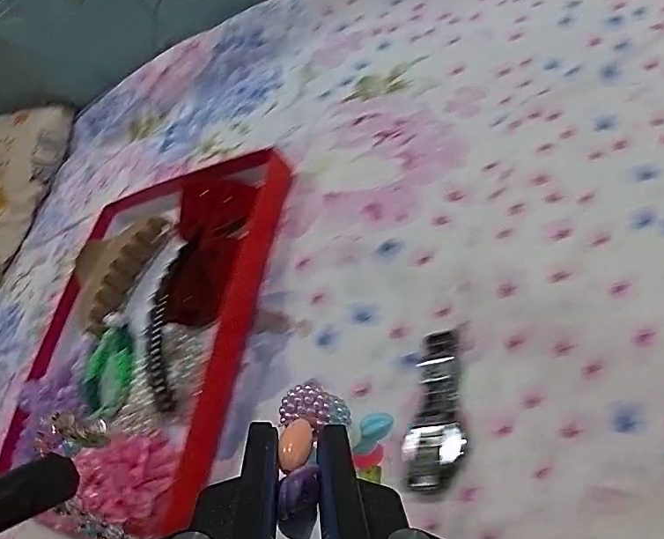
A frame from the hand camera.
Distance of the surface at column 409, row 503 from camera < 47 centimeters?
yes
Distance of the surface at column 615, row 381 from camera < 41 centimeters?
yes
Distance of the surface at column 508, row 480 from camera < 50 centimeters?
yes
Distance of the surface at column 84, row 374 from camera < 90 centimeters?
yes
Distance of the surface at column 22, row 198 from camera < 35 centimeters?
no
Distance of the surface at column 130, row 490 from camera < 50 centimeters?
yes
